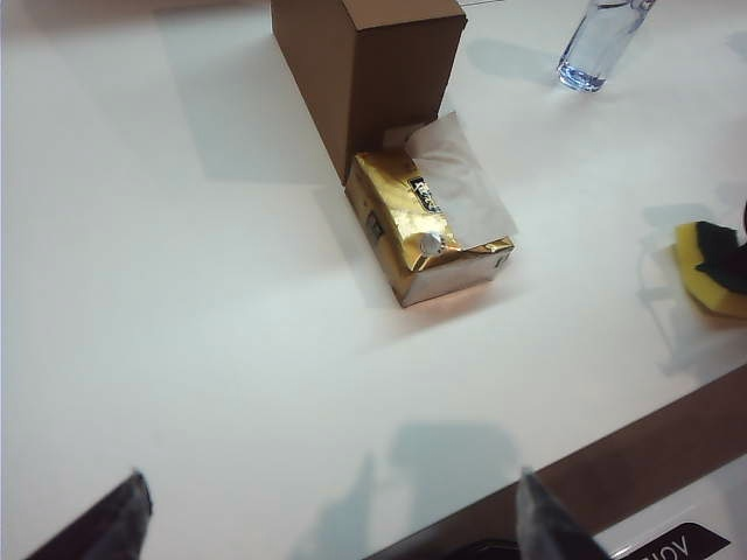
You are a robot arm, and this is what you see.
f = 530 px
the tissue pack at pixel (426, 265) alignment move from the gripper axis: Right 4.1 cm; down 11.8 cm.
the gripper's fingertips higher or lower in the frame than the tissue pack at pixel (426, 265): Lower.
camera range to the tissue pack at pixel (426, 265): 43.1 cm.
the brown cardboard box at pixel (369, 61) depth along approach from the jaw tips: 37.1 cm.
